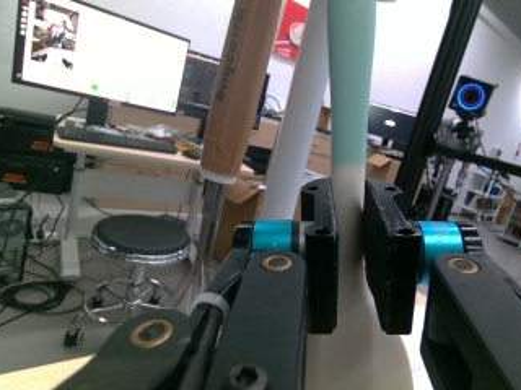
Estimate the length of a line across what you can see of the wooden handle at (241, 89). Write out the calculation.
Real span ~ 1.9 cm
Edges: (215, 83), (259, 93)
Apparent span = sqrt((259 - 215)**2 + (93 - 83)**2) = 45 px
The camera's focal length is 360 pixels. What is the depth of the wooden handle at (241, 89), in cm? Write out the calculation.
Depth = focal length * real span / apparent span = 360 * 1.9 / 45 = 15.2 cm
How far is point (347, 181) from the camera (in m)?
0.102
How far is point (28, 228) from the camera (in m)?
1.387
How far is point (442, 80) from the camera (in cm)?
142.0
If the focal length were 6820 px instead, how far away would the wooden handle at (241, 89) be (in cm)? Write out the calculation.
Depth = focal length * real span / apparent span = 6820 * 1.9 / 45 = 288.0 cm
